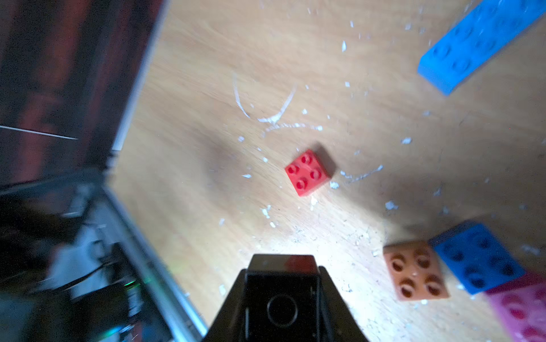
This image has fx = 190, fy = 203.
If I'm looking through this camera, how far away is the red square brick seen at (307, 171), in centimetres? 18.0cm
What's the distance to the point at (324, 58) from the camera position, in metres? 0.201m
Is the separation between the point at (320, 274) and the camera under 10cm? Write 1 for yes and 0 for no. 1
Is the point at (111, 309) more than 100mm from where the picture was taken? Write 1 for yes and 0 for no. 1
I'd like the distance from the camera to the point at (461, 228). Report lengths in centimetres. 13.9cm
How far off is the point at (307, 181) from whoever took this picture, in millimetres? 179mm
